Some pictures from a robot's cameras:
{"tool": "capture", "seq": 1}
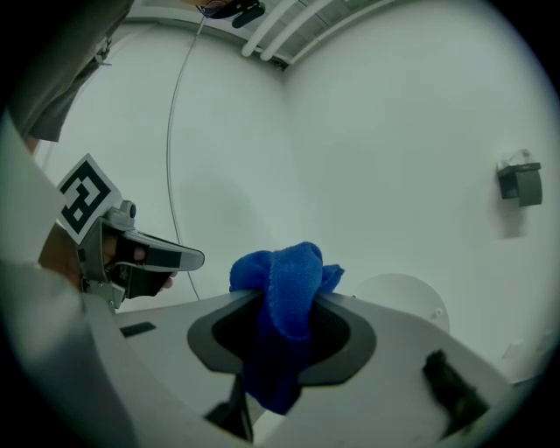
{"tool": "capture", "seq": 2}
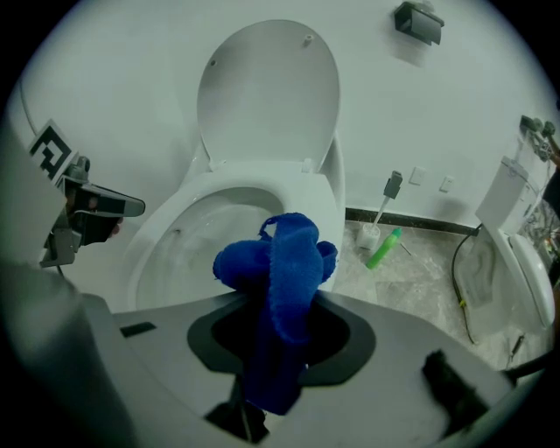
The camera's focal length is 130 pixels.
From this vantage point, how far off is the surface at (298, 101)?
Roughly 22.5 cm from the viewpoint.
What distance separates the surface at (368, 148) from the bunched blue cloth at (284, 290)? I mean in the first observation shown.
roughly 74.3 cm
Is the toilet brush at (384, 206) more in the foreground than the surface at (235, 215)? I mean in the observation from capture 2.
no
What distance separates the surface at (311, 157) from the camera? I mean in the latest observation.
That's 27.7 cm.
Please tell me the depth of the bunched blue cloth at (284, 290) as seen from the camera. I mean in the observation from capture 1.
Depth: 8.1 cm.
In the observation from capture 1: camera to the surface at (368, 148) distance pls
Around 52.9 cm.
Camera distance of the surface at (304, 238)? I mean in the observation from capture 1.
Estimated at 87.6 cm.
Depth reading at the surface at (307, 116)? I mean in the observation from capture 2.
23.6 cm or so.
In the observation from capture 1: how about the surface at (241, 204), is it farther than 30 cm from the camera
yes
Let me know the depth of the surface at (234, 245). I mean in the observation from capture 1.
Depth: 59.1 cm.
